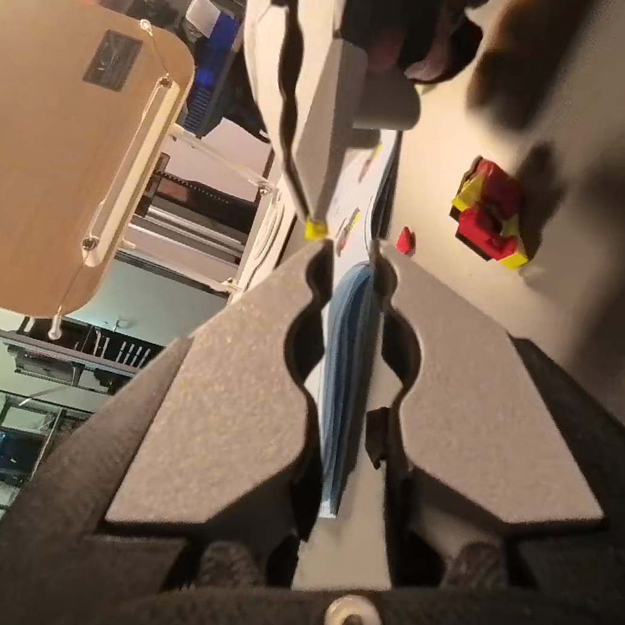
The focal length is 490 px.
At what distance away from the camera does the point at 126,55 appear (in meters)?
0.544

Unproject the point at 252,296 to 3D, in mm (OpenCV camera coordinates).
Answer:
(-12, -4, 109)

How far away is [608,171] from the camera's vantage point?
144 millimetres

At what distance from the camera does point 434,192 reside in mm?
246

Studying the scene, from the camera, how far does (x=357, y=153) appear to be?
39.5cm

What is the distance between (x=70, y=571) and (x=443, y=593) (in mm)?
44

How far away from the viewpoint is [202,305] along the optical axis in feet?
15.228

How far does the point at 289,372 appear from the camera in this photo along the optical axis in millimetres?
89

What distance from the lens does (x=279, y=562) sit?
0.244 meters

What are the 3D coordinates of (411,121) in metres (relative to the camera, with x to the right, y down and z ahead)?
(0.044, -0.083, 0.206)

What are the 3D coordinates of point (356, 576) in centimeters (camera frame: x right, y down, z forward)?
(1.8, 10.2, 19.4)

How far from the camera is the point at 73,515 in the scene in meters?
0.069

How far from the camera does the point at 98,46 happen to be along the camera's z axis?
544 millimetres
